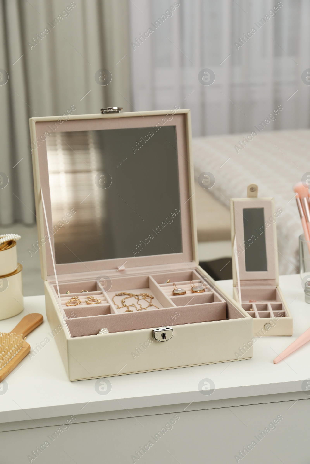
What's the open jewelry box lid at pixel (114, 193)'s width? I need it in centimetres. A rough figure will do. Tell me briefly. About 25 cm.
